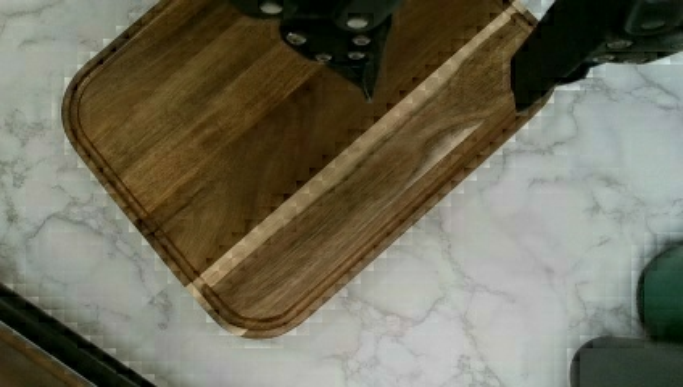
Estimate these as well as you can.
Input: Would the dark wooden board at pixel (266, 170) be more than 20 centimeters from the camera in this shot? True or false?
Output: True
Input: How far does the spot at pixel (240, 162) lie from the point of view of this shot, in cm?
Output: 44.8 centimeters
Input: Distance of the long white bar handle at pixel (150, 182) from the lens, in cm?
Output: Not in frame
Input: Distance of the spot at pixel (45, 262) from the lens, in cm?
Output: 45.3 centimeters
